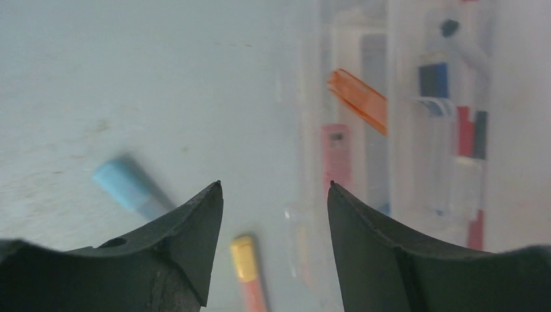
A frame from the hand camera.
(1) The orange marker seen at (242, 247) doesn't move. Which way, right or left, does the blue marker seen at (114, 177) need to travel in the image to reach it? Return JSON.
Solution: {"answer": "right"}
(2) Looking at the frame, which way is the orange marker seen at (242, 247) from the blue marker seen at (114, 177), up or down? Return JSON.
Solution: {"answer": "down"}
